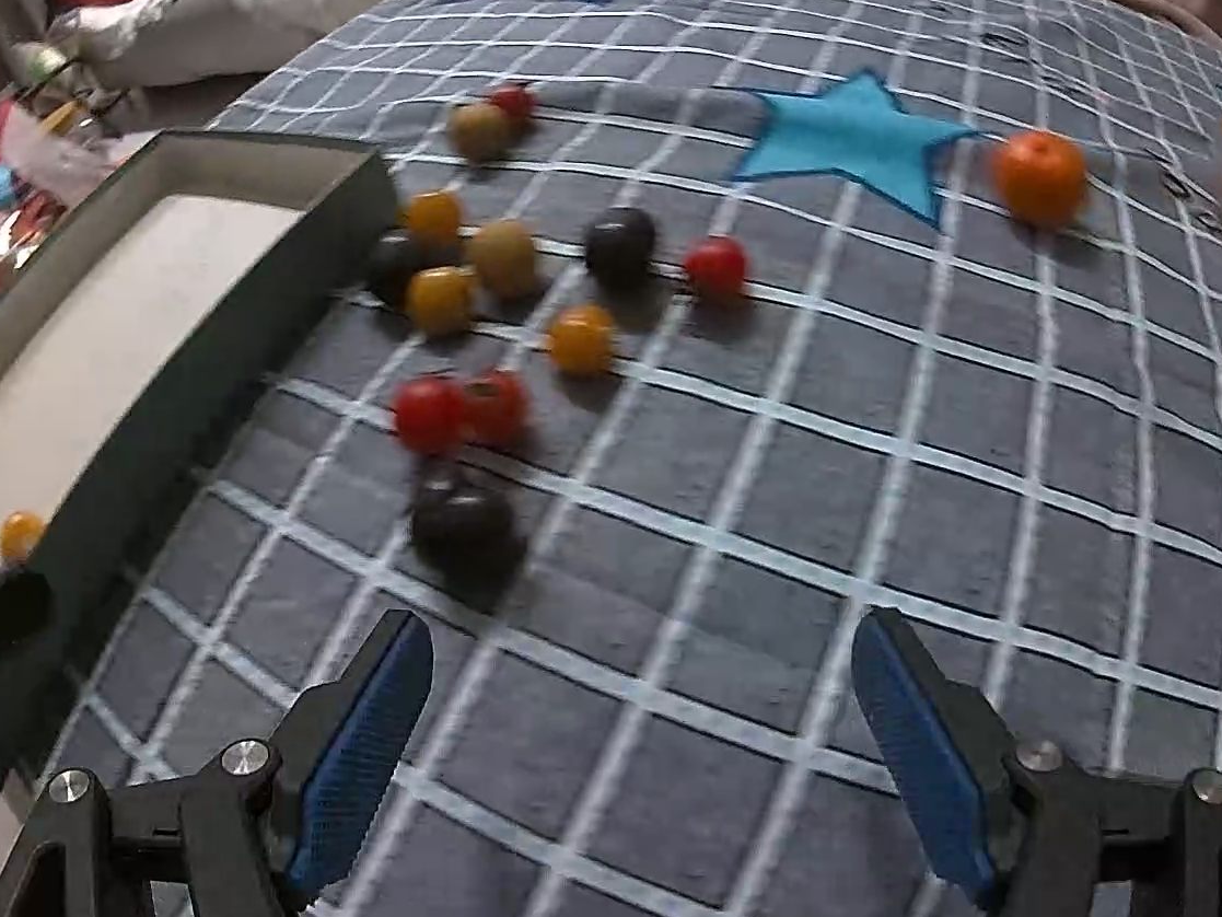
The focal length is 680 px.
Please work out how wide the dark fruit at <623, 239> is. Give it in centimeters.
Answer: 2.2
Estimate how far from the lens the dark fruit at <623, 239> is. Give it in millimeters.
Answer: 202
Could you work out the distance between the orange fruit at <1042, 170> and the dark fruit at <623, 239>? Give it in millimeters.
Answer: 156
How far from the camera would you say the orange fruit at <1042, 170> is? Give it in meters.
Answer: 0.199
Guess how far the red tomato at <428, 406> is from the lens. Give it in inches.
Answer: 7.0
